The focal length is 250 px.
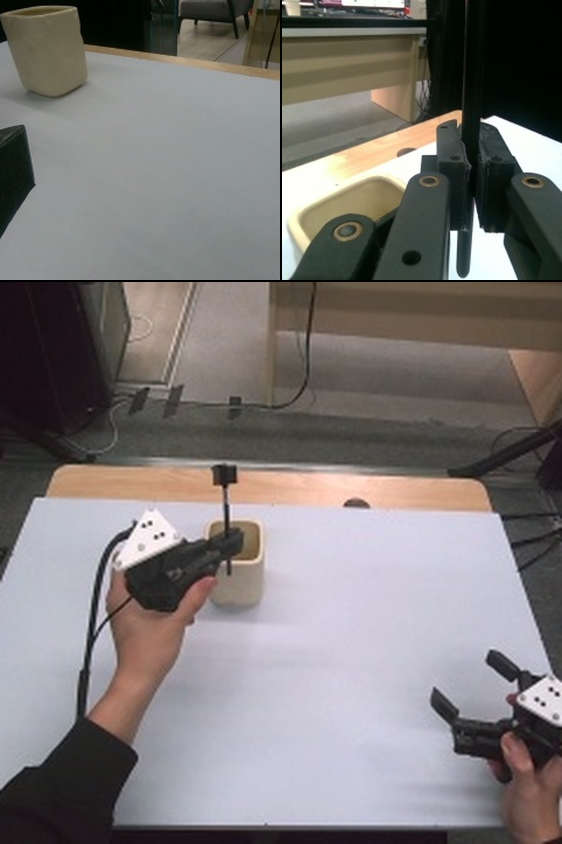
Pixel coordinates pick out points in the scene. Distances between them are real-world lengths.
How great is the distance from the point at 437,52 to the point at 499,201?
1.422 m

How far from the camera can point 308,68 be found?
4.544 ft

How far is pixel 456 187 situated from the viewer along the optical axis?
82 millimetres

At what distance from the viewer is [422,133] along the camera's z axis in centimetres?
53.2

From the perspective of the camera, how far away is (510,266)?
10.15 inches

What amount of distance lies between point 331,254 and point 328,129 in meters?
1.918

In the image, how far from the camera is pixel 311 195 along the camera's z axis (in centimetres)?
36.2

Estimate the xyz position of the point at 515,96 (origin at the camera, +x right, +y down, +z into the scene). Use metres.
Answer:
(0.467, -0.217, 1.226)

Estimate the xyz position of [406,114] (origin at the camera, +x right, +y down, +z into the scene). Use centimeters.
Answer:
(-11.9, -19.6, 199.7)

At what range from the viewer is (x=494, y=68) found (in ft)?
4.226

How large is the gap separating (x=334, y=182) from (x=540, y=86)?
1.044 meters

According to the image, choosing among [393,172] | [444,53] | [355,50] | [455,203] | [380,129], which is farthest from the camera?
[380,129]

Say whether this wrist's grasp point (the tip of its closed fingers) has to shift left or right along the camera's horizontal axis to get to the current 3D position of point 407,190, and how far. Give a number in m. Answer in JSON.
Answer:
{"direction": "left", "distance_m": 0.022}

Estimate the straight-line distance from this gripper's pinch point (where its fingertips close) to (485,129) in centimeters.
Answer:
1.2

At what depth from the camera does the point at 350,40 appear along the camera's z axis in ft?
4.761

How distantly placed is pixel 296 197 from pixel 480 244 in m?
0.252

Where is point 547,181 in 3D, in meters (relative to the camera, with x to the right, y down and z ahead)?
(0.037, 0.012, 0.073)

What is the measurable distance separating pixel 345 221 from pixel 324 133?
185.7 centimetres

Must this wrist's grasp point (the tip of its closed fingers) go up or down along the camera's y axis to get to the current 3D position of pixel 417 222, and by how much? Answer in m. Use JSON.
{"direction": "down", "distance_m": 0.017}

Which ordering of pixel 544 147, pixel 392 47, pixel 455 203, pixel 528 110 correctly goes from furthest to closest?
pixel 392 47
pixel 528 110
pixel 544 147
pixel 455 203

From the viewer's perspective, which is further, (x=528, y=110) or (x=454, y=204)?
(x=528, y=110)

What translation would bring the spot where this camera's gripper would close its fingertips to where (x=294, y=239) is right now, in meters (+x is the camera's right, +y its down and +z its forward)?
(-0.093, 0.057, 0.043)

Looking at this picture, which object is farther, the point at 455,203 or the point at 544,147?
the point at 544,147

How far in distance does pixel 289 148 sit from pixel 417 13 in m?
1.232

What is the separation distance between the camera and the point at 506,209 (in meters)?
0.082

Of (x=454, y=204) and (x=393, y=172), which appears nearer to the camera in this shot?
(x=454, y=204)

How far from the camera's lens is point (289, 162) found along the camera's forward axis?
150.5cm
